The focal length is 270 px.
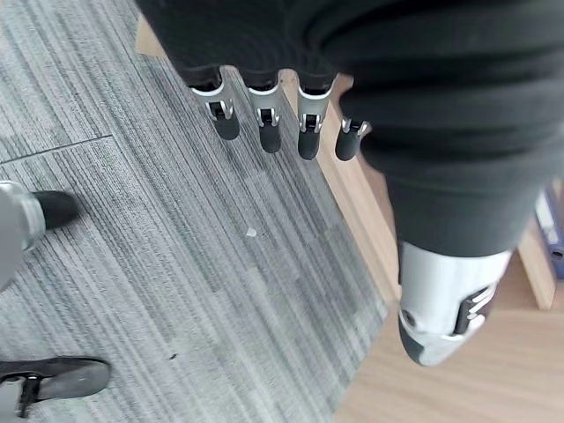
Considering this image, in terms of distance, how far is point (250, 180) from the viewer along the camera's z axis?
29.23 inches

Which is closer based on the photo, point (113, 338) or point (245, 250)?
point (113, 338)

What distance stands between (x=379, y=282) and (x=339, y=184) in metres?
0.357

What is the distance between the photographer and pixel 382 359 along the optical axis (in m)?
0.779

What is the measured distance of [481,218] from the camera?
0.062 m

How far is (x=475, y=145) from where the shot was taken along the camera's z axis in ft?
0.177

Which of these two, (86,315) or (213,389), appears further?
(213,389)

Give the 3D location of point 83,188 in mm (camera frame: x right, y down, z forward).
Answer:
(-397, -71, 536)

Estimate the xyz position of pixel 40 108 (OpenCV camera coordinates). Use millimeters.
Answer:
(-465, -217, 519)

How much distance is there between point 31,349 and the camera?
460mm

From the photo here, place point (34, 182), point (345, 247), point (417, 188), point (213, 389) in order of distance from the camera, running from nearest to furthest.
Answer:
point (417, 188) < point (34, 182) < point (213, 389) < point (345, 247)

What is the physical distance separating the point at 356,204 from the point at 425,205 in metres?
0.819

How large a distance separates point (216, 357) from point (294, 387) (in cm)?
23.5

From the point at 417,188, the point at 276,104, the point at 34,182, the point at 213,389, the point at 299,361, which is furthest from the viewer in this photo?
the point at 299,361

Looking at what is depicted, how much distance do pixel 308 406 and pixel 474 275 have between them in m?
0.805

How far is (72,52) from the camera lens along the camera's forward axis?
0.561 metres

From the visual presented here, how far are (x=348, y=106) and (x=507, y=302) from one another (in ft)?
2.833

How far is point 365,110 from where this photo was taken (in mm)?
64

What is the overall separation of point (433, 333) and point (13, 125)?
705mm

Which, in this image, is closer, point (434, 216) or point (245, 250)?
point (434, 216)

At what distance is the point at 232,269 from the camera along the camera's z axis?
67.4 centimetres

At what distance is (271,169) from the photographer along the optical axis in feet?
2.576

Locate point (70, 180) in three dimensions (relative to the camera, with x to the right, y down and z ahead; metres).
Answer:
(-0.413, -0.085, 0.527)
